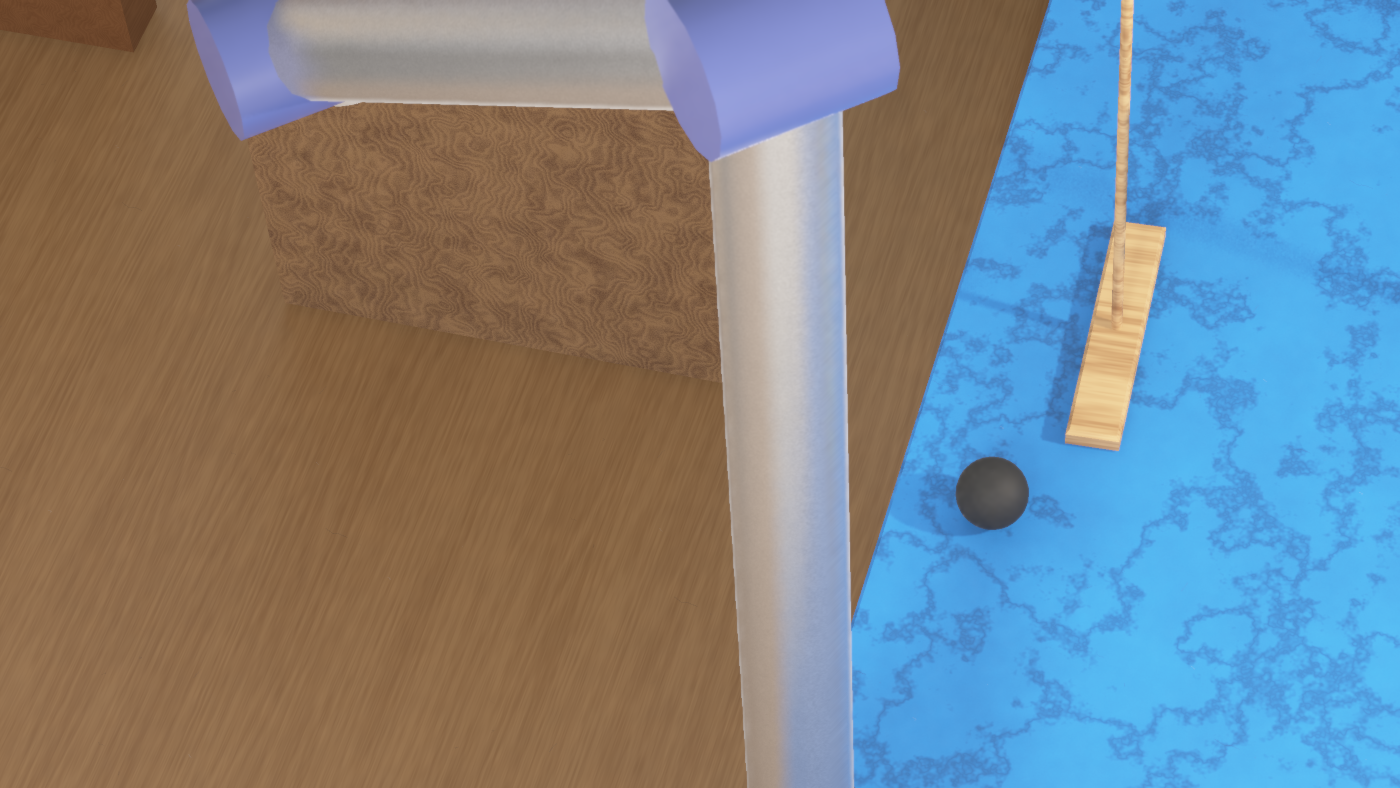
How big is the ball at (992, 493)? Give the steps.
Actual size ≈ 3.9 cm
Endpoints: (992, 457), (992, 529)
Apparent size = 529 - 457 = 72 px
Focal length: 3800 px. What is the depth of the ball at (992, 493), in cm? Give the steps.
Depth = focal length * actual size / apparent size = 3800 * 3.9 / 72 = 205.8 cm
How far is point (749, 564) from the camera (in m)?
1.527
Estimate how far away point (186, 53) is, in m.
3.661
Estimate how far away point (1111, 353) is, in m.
2.128
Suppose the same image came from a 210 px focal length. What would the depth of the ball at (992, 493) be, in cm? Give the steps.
Depth = focal length * actual size / apparent size = 210 * 3.9 / 72 = 11.4 cm
